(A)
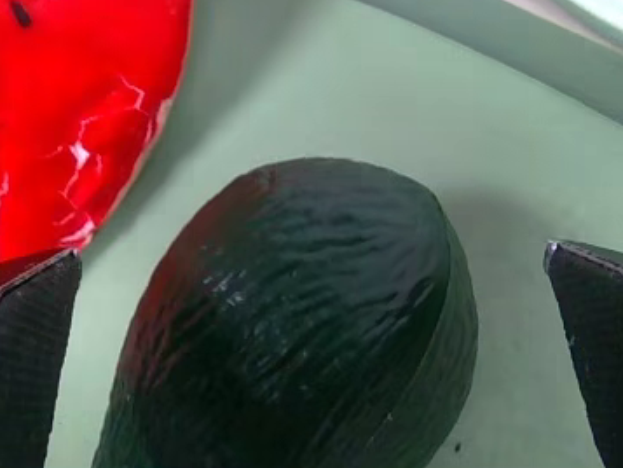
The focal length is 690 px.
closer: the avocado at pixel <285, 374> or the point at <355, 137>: The avocado at pixel <285, 374>.
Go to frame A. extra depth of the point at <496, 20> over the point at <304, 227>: 2.4 inches.
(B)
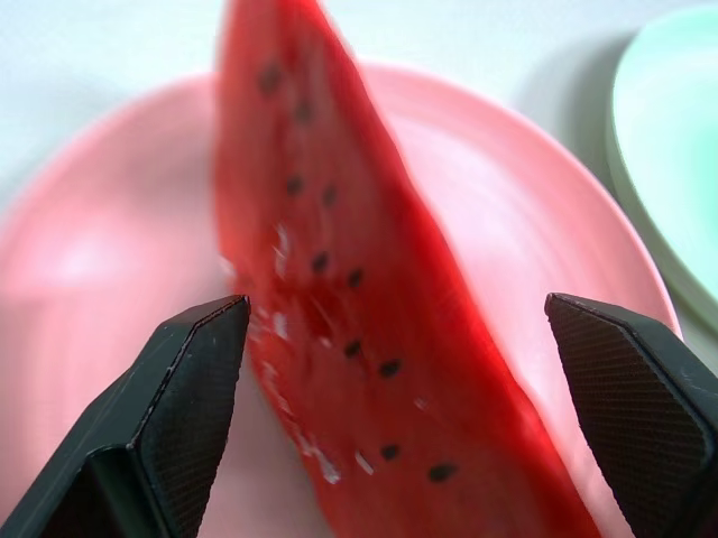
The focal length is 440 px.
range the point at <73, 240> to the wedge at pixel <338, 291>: 3.7 inches.
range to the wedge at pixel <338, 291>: 3.6 inches.
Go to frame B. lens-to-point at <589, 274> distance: 6.3 inches.
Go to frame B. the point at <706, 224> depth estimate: 7.1 inches.
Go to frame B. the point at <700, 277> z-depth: 6.0 inches.
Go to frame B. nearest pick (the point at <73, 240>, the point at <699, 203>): The point at <73, 240>.
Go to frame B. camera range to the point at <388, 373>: 3.4 inches.
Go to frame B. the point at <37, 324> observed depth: 4.8 inches.
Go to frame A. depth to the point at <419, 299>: 3.8 inches.
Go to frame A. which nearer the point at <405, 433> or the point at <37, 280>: The point at <37, 280>.
